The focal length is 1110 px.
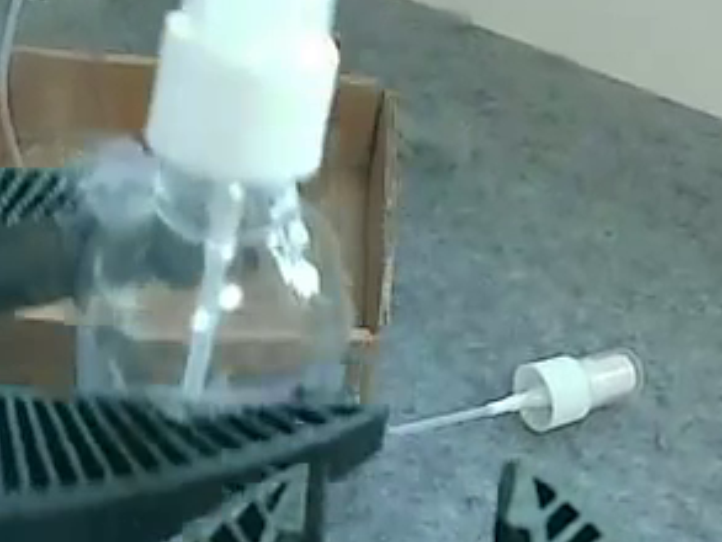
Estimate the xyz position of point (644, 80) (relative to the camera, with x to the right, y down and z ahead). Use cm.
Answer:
(13.8, -9.3, 53.6)

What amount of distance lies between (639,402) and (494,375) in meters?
0.051

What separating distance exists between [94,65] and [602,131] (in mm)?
223

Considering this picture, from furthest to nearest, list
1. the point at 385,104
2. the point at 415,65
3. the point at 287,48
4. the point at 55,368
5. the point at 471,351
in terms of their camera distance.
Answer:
1. the point at 415,65
2. the point at 385,104
3. the point at 471,351
4. the point at 55,368
5. the point at 287,48

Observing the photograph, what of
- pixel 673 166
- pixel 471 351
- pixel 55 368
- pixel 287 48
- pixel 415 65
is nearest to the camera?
pixel 287 48

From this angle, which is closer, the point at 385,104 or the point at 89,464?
the point at 89,464

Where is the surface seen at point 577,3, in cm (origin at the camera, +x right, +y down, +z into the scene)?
(10.5, -12.9, 53.5)

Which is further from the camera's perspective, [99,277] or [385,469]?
[385,469]

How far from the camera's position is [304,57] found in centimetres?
13.6

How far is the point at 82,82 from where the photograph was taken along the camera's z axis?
1.441 feet

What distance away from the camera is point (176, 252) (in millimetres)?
150

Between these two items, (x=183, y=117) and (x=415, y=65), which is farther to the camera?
(x=415, y=65)

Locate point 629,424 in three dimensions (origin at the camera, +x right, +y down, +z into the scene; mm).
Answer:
(91, 52, 372)

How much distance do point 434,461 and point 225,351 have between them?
211 mm

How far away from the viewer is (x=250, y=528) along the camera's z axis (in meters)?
0.117

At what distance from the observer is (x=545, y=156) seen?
0.483 m

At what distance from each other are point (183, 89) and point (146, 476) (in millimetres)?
49

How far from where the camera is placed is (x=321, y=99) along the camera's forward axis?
14.1cm

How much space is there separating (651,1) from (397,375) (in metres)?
0.243

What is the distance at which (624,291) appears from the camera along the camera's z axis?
0.422 metres

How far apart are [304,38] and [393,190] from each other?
0.256 meters

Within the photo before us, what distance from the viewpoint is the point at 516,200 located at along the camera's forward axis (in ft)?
1.506

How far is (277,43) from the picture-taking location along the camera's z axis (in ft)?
0.439
